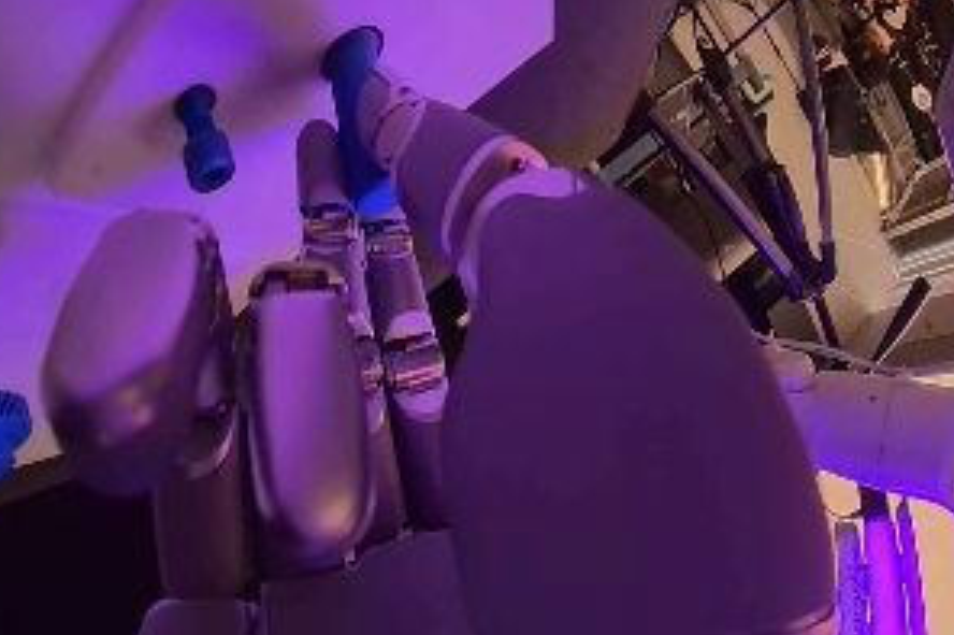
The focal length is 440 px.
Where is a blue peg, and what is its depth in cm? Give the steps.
Pixel: (207, 133)
Edges: (195, 85), (214, 193)
Apparent size = √((214 - 195)² + (193 - 85)²) = 110 px
Real size ≈ 2.4 cm
Depth = focal length × real size / apparent size = 440 × 2.4 / 110 = 9.6 cm
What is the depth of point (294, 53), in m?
0.115
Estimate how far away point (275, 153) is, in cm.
14.7
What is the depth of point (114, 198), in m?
0.104
